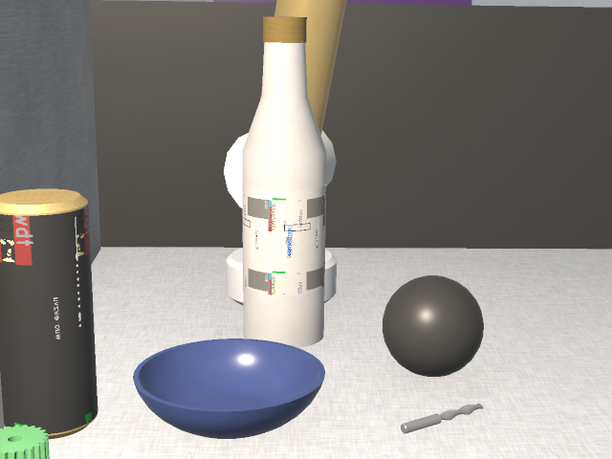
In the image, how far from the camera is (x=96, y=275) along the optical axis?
0.835 meters

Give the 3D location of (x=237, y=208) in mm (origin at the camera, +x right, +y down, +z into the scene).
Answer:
(-84, -25, 1133)

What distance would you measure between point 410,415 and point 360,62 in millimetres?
627

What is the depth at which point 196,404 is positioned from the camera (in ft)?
1.817

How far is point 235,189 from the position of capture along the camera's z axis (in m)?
0.734

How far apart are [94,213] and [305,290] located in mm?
318

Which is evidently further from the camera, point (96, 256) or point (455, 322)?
point (96, 256)

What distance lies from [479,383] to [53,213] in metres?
0.291

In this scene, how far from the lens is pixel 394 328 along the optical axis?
58.8cm

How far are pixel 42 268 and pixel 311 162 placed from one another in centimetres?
21.3

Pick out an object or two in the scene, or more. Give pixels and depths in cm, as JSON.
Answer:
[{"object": "ball", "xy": [432, 326], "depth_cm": 57.5}, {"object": "bowl", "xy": [229, 385], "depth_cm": 57.5}, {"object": "can", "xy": [44, 309], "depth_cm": 49.6}]

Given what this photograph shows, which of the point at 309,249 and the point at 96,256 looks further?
the point at 96,256

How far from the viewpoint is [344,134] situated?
1.114 metres

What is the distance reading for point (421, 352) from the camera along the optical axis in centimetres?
57.9

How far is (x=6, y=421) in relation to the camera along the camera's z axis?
20.46 inches

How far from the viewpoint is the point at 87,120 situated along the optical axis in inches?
33.66

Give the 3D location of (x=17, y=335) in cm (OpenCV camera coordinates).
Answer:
(-15.6, 5.7, 50.0)

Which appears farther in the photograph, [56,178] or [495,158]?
[495,158]
